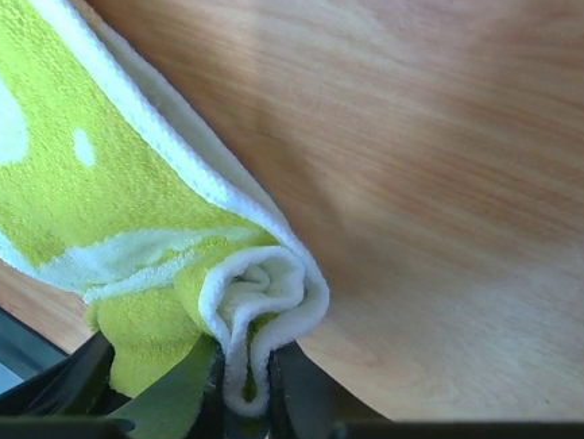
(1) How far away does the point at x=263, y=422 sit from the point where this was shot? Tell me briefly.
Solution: The point at x=263, y=422 has a depth from the camera of 12.0 centimeters.
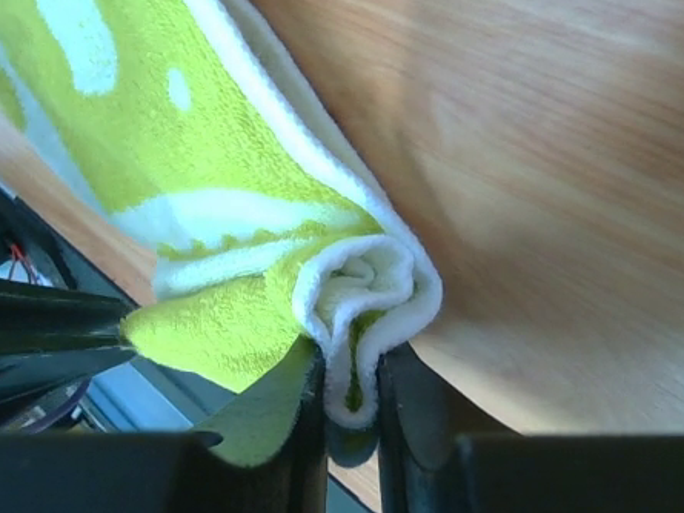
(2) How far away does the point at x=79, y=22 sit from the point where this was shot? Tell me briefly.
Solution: The point at x=79, y=22 has a depth from the camera of 14.1 centimeters.
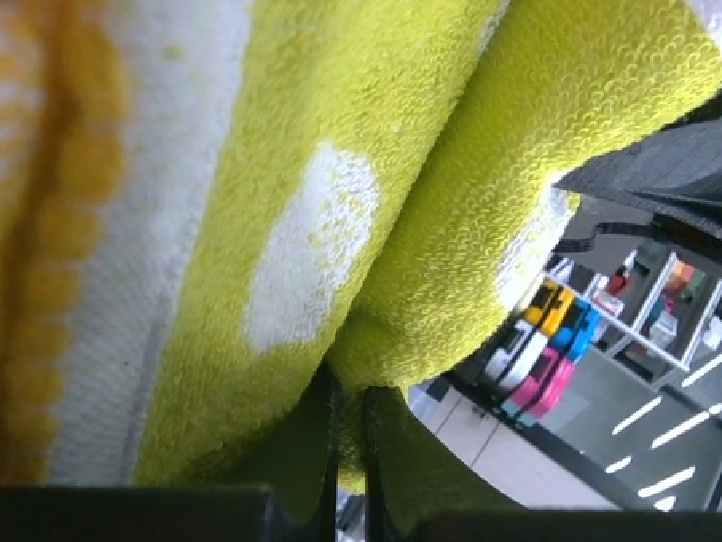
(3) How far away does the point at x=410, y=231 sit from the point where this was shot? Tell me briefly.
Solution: The point at x=410, y=231 has a depth from the camera of 11.0 centimeters.
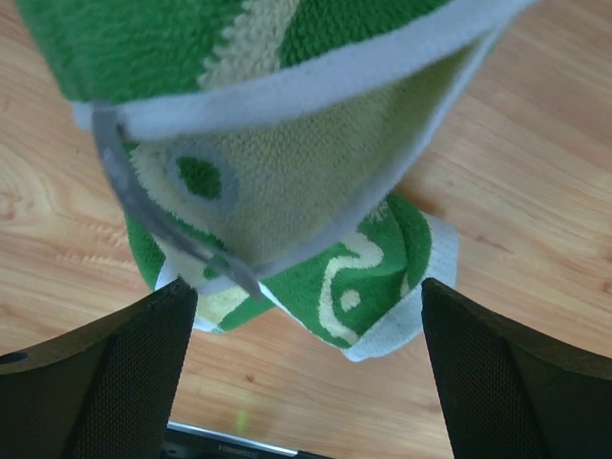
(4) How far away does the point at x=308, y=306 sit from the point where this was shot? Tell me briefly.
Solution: The point at x=308, y=306 has a depth from the camera of 18.5 centimeters.
